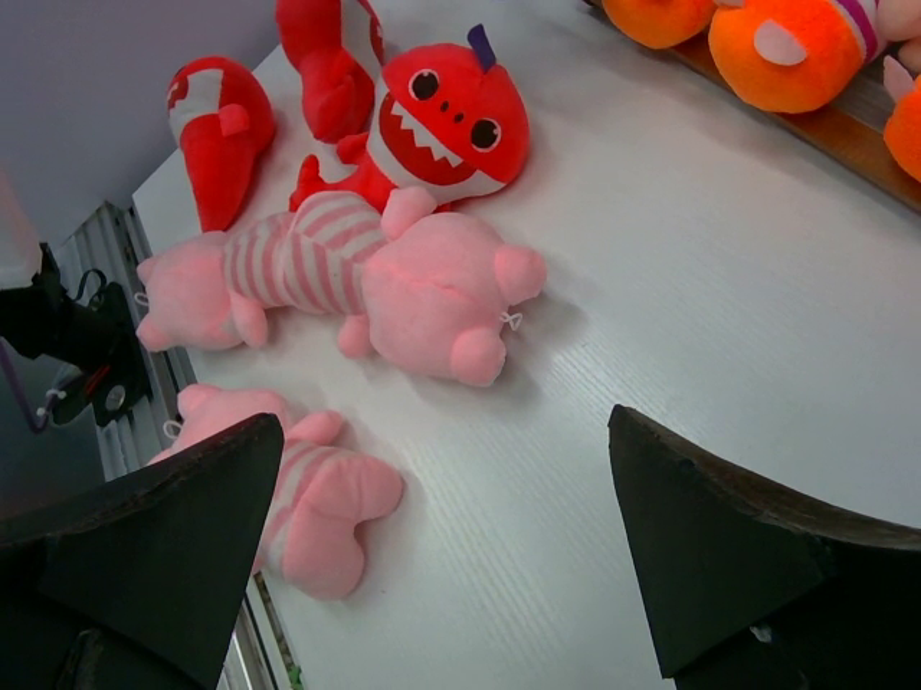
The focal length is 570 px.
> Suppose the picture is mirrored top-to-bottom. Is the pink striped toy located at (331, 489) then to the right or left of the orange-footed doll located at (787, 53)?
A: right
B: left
B
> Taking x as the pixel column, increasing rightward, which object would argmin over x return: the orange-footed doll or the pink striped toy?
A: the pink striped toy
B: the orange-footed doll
A
